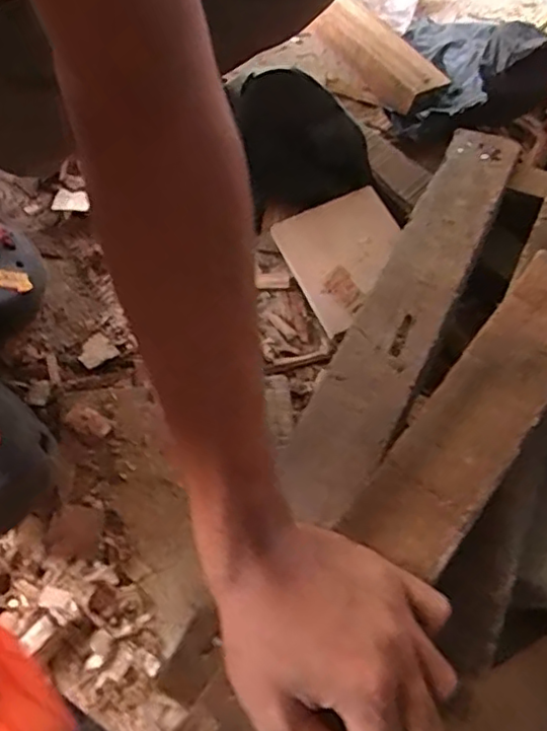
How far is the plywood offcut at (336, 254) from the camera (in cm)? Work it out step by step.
Endpoints: (280, 221), (344, 333)
Real span ≈ 12.3 cm
Span in pixels = √((344 - 280)² + (333 - 221)²) = 129 px
Focal length ≈ 630 px
Distance from the camera = focal length · real span / span in pixels = 630 · 12.3 / 129 = 60.1 cm
